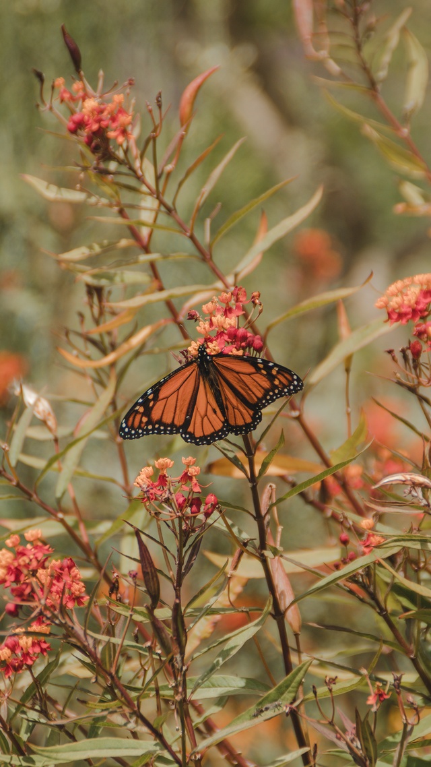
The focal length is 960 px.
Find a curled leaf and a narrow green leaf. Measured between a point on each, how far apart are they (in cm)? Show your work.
Curled leaf: pixel (118, 350), depth ≈ 56.3 cm
Narrow green leaf: pixel (84, 430), depth ≈ 56.7 cm
Offset across the image ≈ 5.1 cm
Depth offset = 56.7 − 56.3 = 0.4 cm
Straight-line distance = √(offset across the image² + depth offset²) = √(5.1² + 0.4²) = 5.1 cm
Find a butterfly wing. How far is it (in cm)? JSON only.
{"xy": [250, 388], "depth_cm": 52.3}
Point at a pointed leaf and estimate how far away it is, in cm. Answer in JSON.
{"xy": [288, 563], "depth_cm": 53.4}
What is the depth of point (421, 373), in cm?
49.7
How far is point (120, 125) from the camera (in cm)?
51.8
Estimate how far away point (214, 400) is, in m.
0.524
